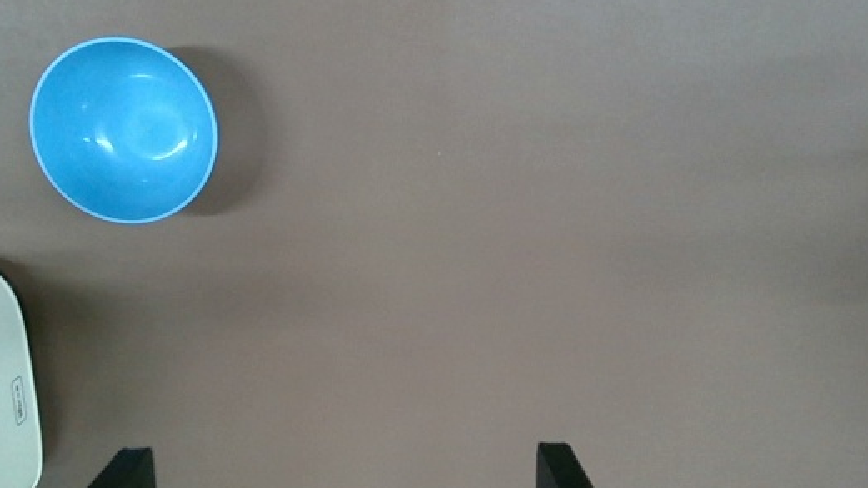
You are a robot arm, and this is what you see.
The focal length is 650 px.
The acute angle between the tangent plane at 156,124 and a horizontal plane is 5°.
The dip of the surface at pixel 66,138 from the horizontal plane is 64°.
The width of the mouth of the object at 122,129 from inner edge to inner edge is 12.5cm.
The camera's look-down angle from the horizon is 73°.
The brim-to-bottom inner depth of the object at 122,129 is 4.8cm.
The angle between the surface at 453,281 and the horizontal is 0°.
